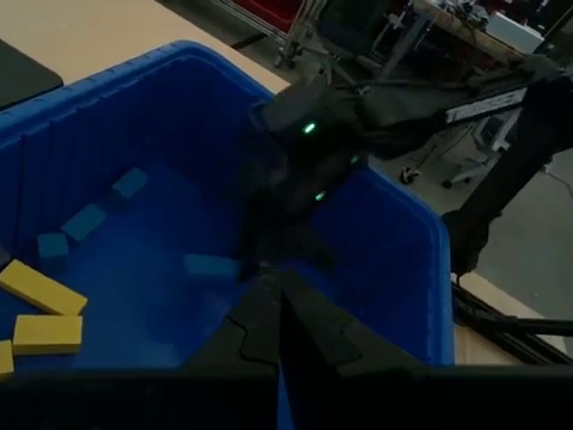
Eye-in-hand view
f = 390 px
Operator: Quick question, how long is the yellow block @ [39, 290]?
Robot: 8.9 centimetres
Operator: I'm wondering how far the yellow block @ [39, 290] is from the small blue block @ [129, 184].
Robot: 19.6 centimetres
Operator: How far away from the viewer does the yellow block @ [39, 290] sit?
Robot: 39.5 centimetres
